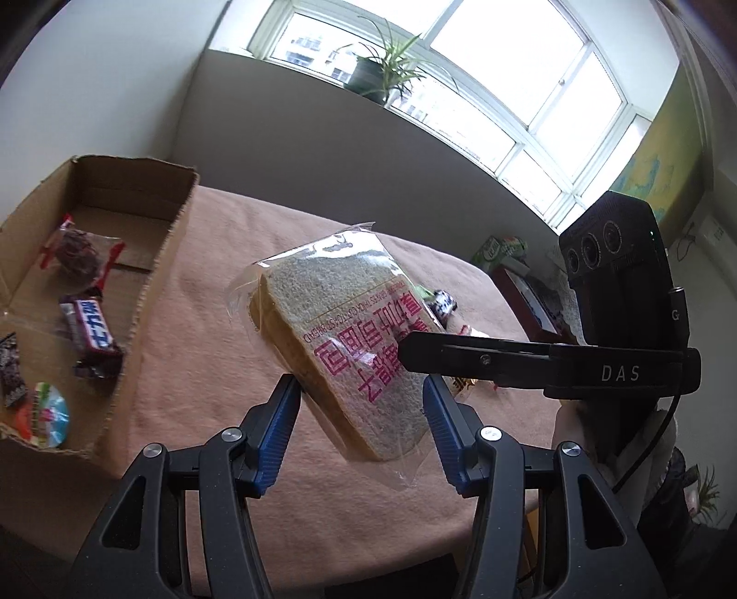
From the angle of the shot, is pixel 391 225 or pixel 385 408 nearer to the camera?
pixel 385 408

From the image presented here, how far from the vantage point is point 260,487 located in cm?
6.3

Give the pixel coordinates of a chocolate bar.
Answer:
(92, 331)

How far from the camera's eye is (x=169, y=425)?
0.134m

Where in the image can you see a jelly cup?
(46, 414)

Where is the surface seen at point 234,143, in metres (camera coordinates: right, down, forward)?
(-0.333, -0.420, 0.594)

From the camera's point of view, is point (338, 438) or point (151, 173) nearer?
point (338, 438)

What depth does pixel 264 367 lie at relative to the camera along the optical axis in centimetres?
20.1

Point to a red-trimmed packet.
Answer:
(79, 251)

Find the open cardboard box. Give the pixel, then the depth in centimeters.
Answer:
[160, 257], 13.9 centimeters

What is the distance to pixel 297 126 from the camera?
0.602 m

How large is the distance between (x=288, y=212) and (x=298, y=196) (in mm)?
439

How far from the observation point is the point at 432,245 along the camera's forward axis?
970 millimetres

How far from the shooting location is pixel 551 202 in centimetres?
178.7

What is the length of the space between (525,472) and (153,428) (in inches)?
7.42

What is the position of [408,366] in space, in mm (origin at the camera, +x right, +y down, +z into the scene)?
(20, 26, 121)

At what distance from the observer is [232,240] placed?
0.270 m

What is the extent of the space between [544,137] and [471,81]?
686 mm

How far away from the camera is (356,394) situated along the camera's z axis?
0.105 metres

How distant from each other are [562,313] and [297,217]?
1.264m

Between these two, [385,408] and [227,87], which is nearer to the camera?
[385,408]
